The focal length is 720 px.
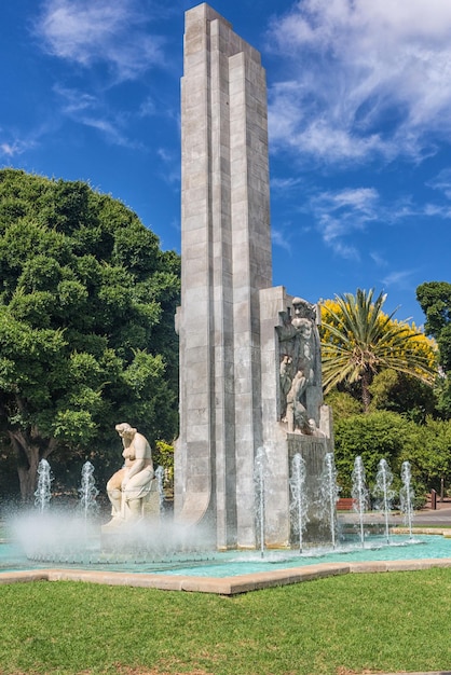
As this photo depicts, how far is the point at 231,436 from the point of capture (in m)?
16.4

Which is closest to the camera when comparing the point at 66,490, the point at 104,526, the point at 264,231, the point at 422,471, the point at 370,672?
the point at 370,672

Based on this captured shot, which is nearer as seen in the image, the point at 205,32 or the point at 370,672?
the point at 370,672

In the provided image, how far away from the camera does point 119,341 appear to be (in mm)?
28812

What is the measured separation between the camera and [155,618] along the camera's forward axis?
7.05 m

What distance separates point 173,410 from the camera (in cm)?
2986

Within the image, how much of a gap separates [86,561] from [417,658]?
772 cm

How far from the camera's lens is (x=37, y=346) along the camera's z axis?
24406 mm

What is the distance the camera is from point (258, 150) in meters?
18.2

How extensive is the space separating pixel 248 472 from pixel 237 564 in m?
3.90

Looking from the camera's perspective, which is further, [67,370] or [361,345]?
[361,345]

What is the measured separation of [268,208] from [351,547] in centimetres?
836

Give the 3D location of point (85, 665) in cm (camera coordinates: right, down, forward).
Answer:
(-114, 268, 587)

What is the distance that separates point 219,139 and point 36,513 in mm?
15709

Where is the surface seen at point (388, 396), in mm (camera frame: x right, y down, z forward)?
(10373, 3732, 45656)

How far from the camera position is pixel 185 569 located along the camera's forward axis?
446 inches

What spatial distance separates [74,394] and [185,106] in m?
11.3

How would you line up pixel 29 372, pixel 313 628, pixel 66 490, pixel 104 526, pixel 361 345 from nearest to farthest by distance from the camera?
pixel 313 628, pixel 104 526, pixel 29 372, pixel 66 490, pixel 361 345

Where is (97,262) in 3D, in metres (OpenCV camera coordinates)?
(-5.18, -3.04, 29.17)

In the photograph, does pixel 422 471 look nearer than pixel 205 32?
No

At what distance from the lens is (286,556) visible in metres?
13.5

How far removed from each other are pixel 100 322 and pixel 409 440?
59.9ft

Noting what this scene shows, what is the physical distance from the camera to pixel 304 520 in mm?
15898
